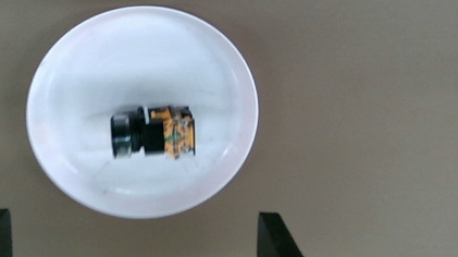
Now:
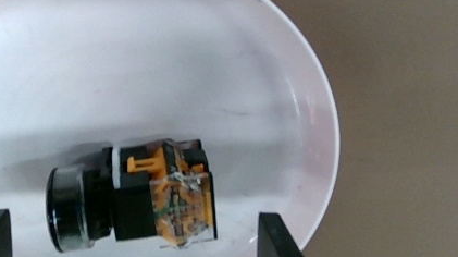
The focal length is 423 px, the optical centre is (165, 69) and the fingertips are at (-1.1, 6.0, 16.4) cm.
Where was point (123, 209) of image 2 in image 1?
[149, 135]
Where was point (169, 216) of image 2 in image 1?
[171, 141]
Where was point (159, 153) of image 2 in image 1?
[167, 110]
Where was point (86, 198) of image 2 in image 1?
[130, 130]
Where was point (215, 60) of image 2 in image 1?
[198, 64]
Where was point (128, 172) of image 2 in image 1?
[152, 118]
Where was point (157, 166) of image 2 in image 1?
[166, 115]
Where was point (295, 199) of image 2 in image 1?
[236, 142]
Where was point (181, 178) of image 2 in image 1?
[178, 120]
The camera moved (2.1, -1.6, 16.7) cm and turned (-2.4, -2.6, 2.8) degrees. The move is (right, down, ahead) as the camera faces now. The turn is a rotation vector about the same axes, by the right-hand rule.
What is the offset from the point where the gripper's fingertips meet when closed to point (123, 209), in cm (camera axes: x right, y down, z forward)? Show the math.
Same point in image 1: (149, 135)
Lens distortion: small
Corrected for the turn = (149, 135) rotated by (2.4, 2.6, -2.8) degrees = (171, 117)
Disparity in y = 117 - 209 = -92 px
Pixels from centre = 117 - 69 = 48 px
Depth = (focal length * move down - pixels from centre * move ahead) / disparity = (423 * (-1.6) - 48 * 16.7) / (-92) = (-676.8 - 801.6) / (-92) = -1478.4 / (-92) = 16.1 cm
Right of the camera = (x - centre x) * depth / focal length = (123 - 165) * 16.1 / 423 = -1.6 cm
Down from the camera = (y - centre y) * depth / focal length = (209 - 69) * 16.1 / 423 = 5.3 cm
From the fingertips = (right, down, depth) - fingertips = (-1.6, 5.3, 16.1) - (-1.1, 6.0, 16.4) = (-0.5, -0.7, -0.3) cm
Would closing now pinch that exact spot? yes
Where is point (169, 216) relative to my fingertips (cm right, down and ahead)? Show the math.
Same point in image 1: (171, 141)
Lens distortion: small
Corrected for the turn = (171, 141) rotated by (2.4, 2.6, -2.8) degrees = (193, 122)
Disparity in y = 122 - 216 = -94 px
Pixels from centre = 122 - 69 = 53 px
Depth = (focal length * move down - pixels from centre * move ahead) / disparity = (423 * (-1.6) - 53 * 16.7) / (-94) = (-676.8 - 885.1) / (-94) = -1561.9 / (-94) = 16.6 cm
Right of the camera = (x - centre x) * depth / focal length = (169 - 165) * 16.6 / 423 = 0.2 cm
Down from the camera = (y - centre y) * depth / focal length = (216 - 69) * 16.6 / 423 = 5.8 cm
From the fingertips = (right, down, depth) - fingertips = (0.2, 5.8, 16.6) - (-1.1, 6.0, 16.4) = (1.3, -0.2, 0.2) cm
Would closing now pinch that exact spot? yes
